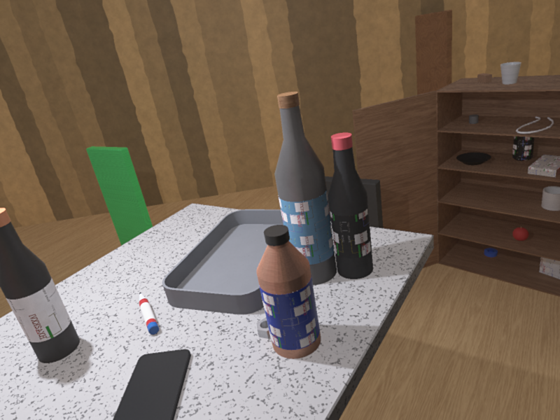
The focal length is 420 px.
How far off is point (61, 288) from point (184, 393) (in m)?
0.43

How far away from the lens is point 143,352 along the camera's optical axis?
598 millimetres

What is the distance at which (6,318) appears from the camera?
0.74 meters

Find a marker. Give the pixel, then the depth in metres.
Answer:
(148, 315), 0.651 metres

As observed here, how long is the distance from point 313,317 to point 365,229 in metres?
0.18

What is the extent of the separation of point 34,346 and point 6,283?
10.8 cm

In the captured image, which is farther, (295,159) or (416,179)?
(416,179)

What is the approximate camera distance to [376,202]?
69.34 inches

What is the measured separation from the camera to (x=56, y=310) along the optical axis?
1.961ft

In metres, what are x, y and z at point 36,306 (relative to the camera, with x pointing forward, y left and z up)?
(0.575, 0.335, -0.134)

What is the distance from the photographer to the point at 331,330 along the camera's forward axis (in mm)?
575

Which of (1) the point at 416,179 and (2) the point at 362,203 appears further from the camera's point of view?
(1) the point at 416,179

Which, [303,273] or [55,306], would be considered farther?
[55,306]

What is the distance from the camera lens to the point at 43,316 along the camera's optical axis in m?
0.58

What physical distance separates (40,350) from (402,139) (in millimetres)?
1685

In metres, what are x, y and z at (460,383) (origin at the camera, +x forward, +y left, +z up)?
(1.550, -0.673, -0.644)

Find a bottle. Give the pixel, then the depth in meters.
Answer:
(304, 193), 0.612 meters

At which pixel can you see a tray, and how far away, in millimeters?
[224,266], 774 millimeters

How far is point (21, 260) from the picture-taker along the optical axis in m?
0.56

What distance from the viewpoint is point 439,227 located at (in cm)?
218.4
